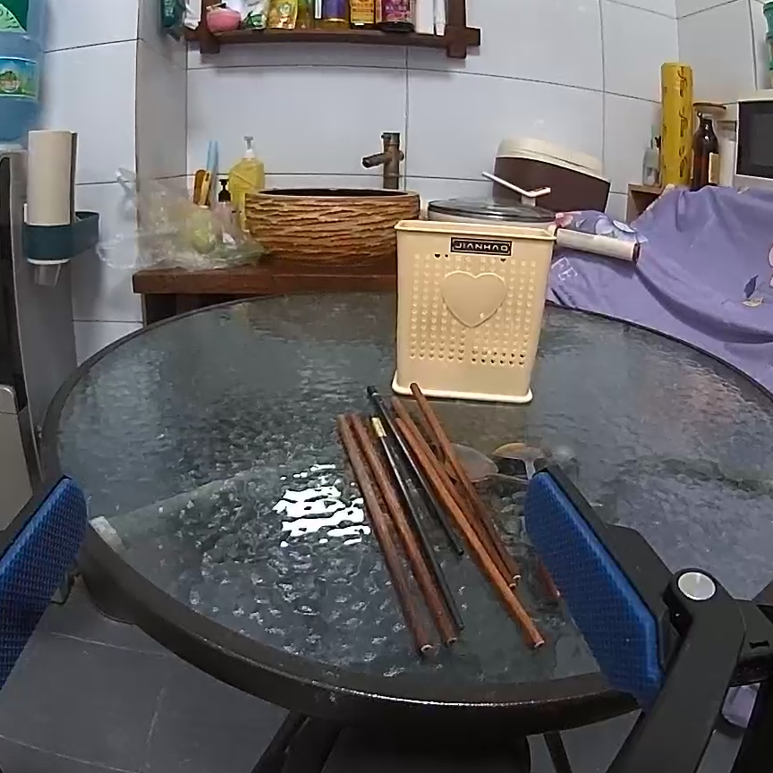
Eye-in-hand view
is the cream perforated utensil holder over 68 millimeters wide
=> Yes.
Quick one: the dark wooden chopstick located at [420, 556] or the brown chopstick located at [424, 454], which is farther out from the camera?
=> The brown chopstick.
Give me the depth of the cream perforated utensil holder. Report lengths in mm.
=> 459 millimeters.
